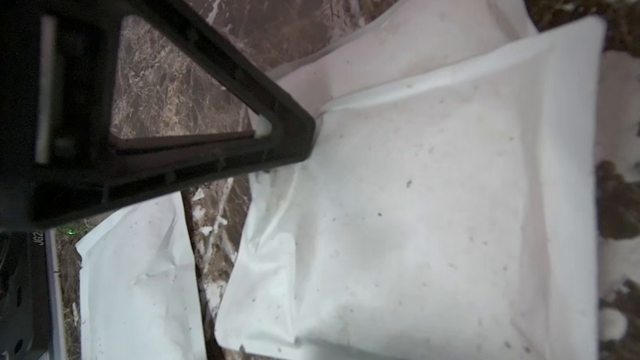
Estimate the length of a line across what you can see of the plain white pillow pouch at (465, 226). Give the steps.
True size ~ 12.3 cm
Opposite edges: (246, 222), (595, 229)
Size in the image = sqrt((595 - 246)**2 + (229 - 222)**2) = 349 px
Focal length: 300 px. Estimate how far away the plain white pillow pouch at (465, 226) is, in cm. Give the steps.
Depth = focal length * true size / size in the image = 300 * 12.3 / 349 = 10.6 cm
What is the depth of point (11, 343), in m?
0.204
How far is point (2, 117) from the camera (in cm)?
5.6
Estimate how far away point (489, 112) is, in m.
0.096
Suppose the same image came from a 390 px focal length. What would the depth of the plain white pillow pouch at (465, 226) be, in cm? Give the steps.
Depth = focal length * true size / size in the image = 390 * 12.3 / 349 = 13.7 cm
